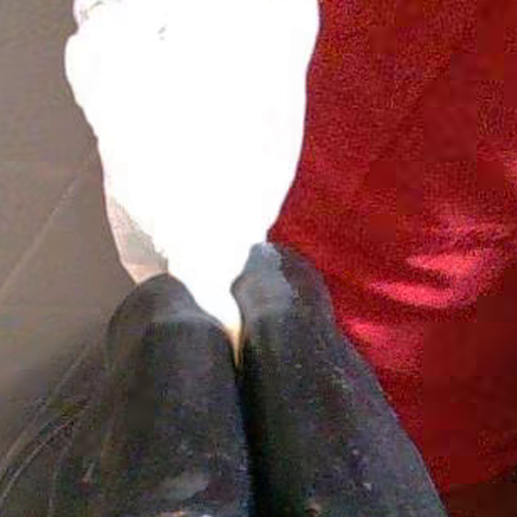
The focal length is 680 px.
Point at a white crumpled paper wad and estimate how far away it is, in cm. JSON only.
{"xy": [200, 106], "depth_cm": 9.7}
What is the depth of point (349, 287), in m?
0.318
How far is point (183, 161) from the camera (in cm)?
9.4
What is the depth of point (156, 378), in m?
0.062
